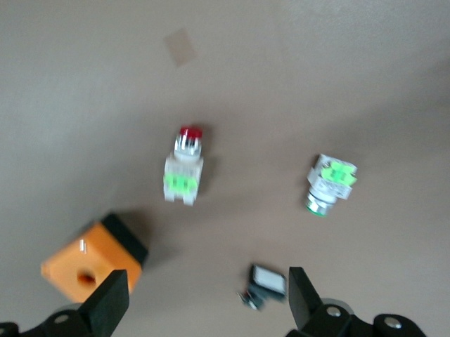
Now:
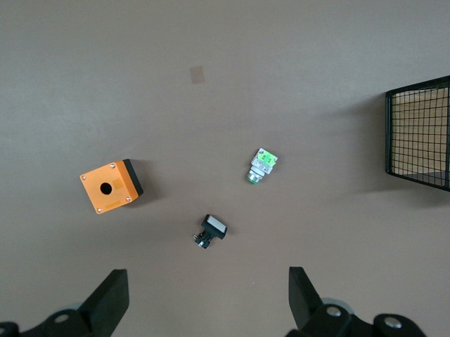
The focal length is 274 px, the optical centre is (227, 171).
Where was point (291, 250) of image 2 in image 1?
[388, 288]
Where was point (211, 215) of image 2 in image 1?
[257, 266]
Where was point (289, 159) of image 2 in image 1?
[373, 159]
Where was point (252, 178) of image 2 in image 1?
[314, 209]
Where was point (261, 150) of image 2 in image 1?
[324, 160]
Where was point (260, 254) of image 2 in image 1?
[340, 299]
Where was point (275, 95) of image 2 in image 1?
[337, 51]
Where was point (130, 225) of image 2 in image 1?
[145, 292]
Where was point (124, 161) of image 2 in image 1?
[105, 221]
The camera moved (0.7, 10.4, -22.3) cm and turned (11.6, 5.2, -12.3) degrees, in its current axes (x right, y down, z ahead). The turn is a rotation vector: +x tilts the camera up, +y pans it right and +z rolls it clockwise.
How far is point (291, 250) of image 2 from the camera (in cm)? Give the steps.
In image 1: (388, 288)
Lens distortion: small
Corrected for the turn = (388, 288) rotated by (-11.6, -5.2, 12.3) degrees = (338, 386)
Shift in y = 386 - 250 = 136 px
Pixels from centre = 386 - 171 = 215 px
Depth = (focal length · move down - pixels from centre · move ahead) / shift = (274 · 10.4 - 215 · (-22.3)) / 136 = (2849.6 - (-4794.5)) / 136 = 7644.1 / 136 = 56.2 cm
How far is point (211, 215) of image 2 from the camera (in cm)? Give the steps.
In image 1: (257, 266)
Lens distortion: small
Corrected for the turn = (257, 266) rotated by (-11.6, -5.2, 12.3) degrees = (205, 335)
Shift in y = 335 - 215 = 120 px
Pixels from centre = 335 - 171 = 164 px
Depth = (focal length · move down - pixels from centre · move ahead) / shift = (274 · 10.4 - 164 · (-22.3)) / 120 = (2849.6 - (-3657.2)) / 120 = 6506.8 / 120 = 54.2 cm
